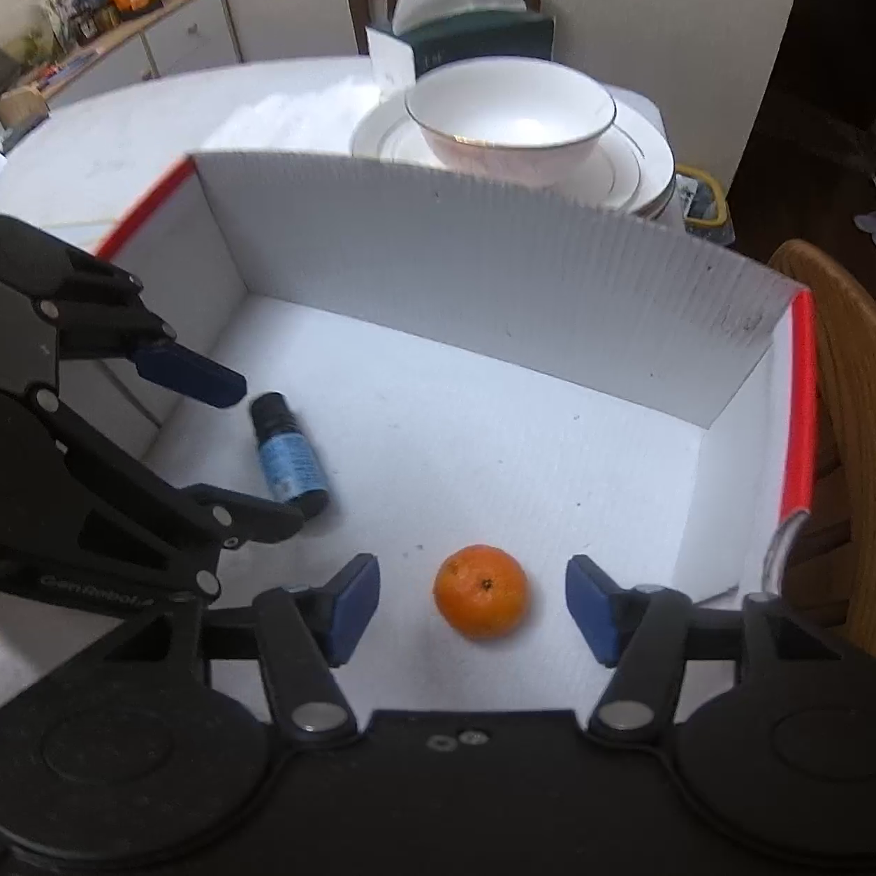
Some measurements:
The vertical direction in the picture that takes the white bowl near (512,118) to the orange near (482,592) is down.
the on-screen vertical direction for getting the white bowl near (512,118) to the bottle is down
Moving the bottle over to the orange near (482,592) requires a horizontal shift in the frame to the right.
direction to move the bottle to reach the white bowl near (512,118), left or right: right
